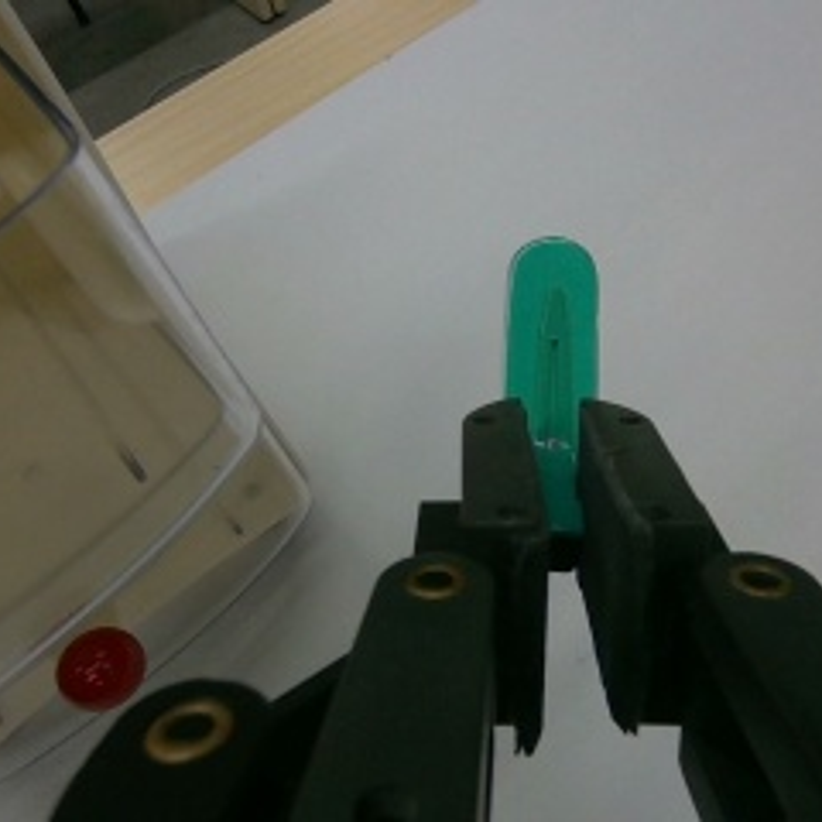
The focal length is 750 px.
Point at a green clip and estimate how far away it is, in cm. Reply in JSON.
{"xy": [553, 268], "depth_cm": 13.5}
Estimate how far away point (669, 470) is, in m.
0.088
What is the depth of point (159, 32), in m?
1.641
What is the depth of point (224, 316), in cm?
28.5
